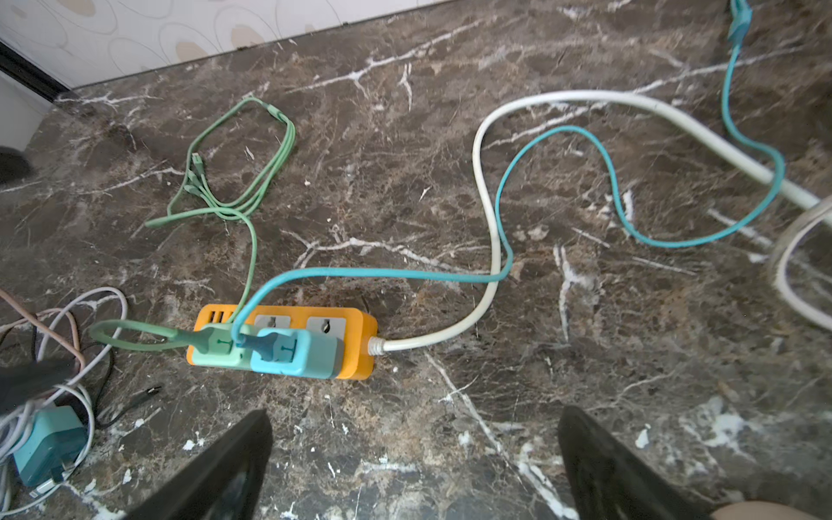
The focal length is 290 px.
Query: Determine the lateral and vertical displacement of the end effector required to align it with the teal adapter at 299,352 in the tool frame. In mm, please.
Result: left: 68 millimetres; down: 39 millimetres
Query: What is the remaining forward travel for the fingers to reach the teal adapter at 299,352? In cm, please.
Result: 7 centimetres
